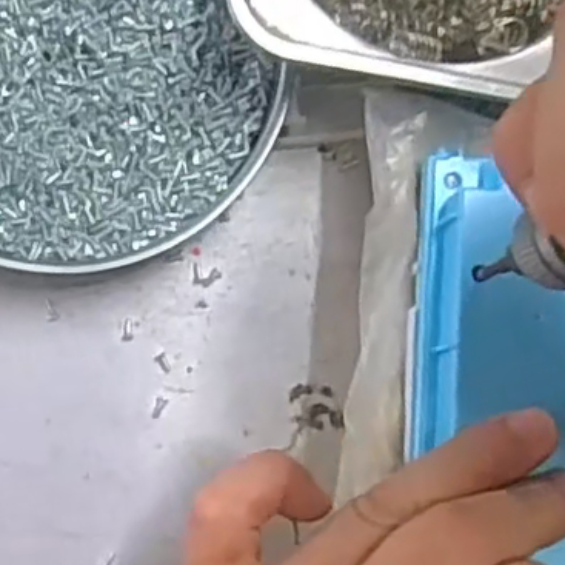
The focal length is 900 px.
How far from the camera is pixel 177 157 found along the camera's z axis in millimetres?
283

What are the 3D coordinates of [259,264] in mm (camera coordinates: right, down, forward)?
(-8, -6, 294)

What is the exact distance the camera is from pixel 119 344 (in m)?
0.281

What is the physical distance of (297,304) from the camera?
0.295 metres

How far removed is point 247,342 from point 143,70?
9.1 cm

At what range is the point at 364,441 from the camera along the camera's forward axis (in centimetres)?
25.5

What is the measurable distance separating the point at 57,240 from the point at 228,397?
73mm

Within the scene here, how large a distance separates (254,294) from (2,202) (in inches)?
3.33

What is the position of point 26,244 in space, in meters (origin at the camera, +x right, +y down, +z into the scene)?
(-0.077, -0.012, 0.267)

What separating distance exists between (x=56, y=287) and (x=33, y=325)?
0.047ft

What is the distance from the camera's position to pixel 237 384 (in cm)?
28.8

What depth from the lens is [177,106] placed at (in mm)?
284

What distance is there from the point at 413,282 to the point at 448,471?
0.063 m

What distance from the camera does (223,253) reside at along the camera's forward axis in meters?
0.292

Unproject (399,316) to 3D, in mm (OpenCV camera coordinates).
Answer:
(32, 10, 265)

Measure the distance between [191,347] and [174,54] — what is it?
0.091 meters

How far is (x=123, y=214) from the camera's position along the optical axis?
0.277m

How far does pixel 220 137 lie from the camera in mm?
285
